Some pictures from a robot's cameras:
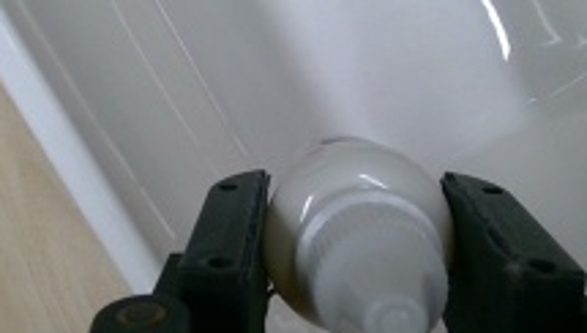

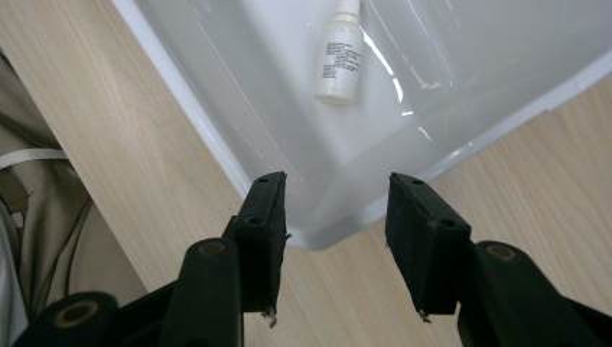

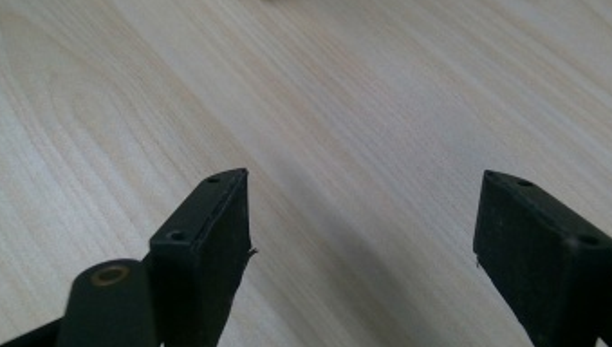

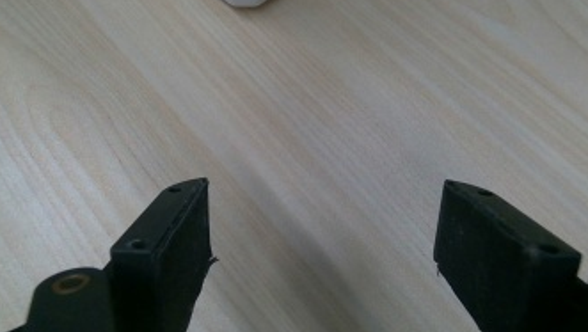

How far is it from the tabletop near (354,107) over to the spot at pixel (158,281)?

0.108 meters

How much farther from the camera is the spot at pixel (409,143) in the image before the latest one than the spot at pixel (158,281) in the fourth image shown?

0.080 meters

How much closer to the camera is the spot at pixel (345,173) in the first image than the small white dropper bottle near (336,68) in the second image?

0.130 meters

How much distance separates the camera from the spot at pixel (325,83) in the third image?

0.152 meters

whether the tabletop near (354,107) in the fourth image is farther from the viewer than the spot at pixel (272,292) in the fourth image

yes

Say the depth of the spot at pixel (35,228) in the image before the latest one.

0.144 meters

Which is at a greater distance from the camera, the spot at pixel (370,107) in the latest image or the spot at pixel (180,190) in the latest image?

the spot at pixel (370,107) in the latest image

